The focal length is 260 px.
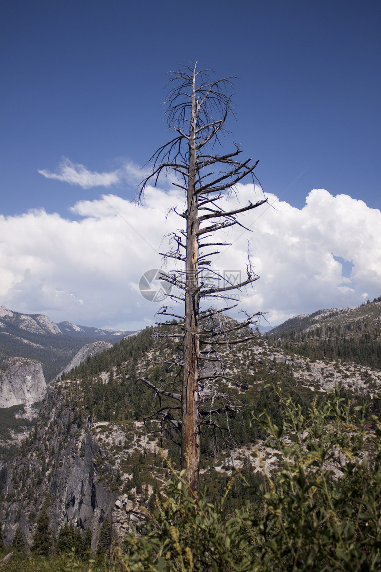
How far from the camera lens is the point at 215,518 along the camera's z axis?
2049mm

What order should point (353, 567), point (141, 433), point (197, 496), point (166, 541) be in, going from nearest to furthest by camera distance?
point (353, 567) → point (166, 541) → point (197, 496) → point (141, 433)

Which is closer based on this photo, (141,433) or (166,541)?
(166,541)

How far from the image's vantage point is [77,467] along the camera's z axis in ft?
234

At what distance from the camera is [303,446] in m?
2.44

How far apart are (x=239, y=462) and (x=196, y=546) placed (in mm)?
70035

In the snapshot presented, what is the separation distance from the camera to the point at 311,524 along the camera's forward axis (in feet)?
5.91

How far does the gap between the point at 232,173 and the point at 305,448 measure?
5326mm

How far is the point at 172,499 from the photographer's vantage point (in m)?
2.16

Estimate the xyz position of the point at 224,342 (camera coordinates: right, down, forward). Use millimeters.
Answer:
(725, 1209, 5566)

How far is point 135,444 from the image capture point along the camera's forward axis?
63.2m

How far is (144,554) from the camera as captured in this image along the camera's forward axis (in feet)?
5.88

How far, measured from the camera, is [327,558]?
1.56 meters

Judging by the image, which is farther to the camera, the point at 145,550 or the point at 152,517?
the point at 152,517

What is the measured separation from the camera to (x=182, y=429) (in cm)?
508

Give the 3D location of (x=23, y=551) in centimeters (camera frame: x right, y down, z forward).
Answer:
(-2590, 4124, 4038)

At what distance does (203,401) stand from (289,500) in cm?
375

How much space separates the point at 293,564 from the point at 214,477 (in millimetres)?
62986

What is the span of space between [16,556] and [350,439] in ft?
148

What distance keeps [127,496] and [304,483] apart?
53.5 m

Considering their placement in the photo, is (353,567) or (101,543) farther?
(101,543)

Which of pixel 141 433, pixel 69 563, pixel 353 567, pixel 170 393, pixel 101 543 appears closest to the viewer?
pixel 353 567

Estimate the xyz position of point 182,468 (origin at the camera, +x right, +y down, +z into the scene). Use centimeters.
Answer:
(-15, 327, 468)
